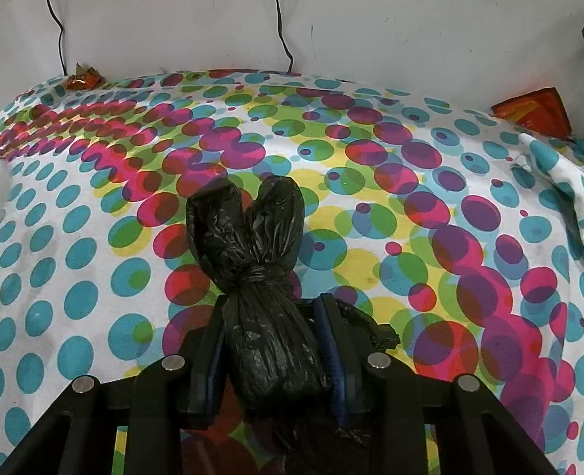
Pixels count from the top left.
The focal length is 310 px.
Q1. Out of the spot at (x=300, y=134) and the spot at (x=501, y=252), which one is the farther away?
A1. the spot at (x=300, y=134)

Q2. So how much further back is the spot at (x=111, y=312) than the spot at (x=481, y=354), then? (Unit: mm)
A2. ~21mm

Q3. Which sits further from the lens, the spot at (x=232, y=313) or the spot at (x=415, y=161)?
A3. the spot at (x=415, y=161)

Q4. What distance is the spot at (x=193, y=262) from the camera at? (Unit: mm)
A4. ~148mm

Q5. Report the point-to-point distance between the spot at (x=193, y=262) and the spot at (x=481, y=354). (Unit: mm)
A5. ~145mm

